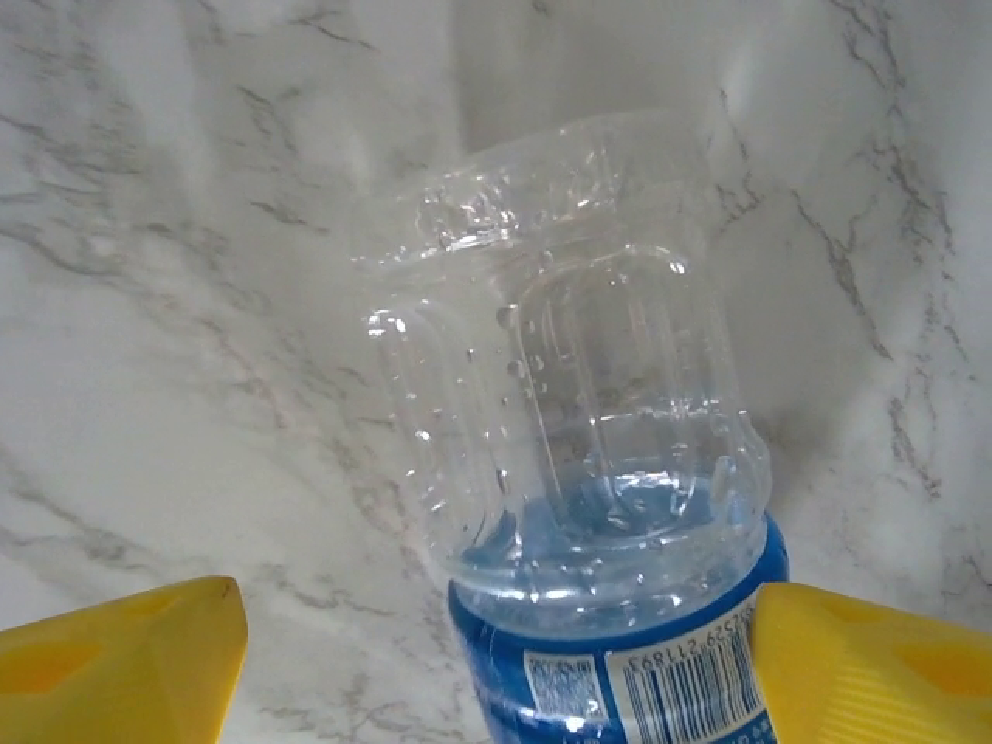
What's the move from fingertips to the blue label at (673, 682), per gripper axis?
=> 27 millimeters right, 12 millimeters down, 3 millimeters back
In the approach direction, what's the distance between the fingertips and the blue-labelled bottle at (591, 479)?
=> approx. 48 millimeters
Measure the sideways offset of the blue-labelled bottle from the jaws.
=> 21 millimeters right
